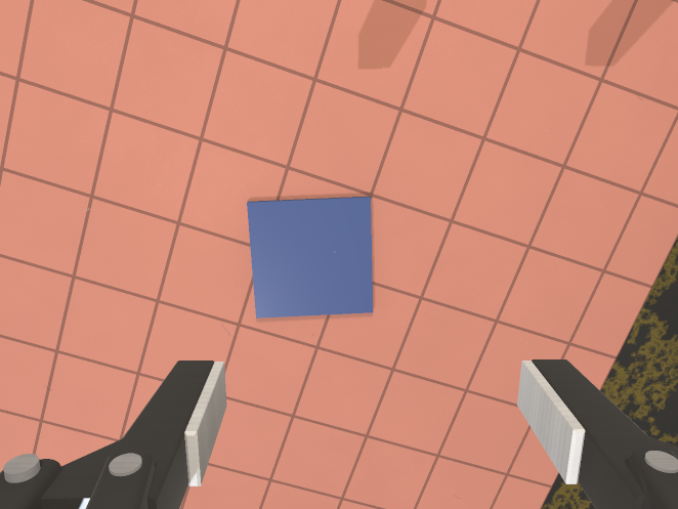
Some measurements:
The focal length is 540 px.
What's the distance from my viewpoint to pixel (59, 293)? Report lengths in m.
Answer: 0.223 meters
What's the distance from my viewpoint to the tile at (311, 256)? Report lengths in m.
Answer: 0.221 meters
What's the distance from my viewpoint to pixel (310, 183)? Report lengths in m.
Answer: 0.215 meters
